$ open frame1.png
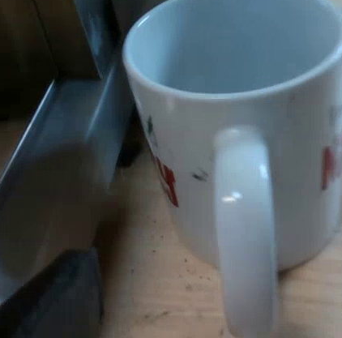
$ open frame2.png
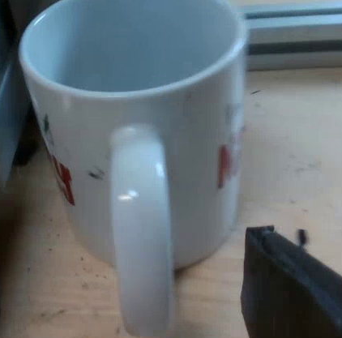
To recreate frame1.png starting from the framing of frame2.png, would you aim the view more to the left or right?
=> left
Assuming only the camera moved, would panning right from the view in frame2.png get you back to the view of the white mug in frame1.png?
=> no
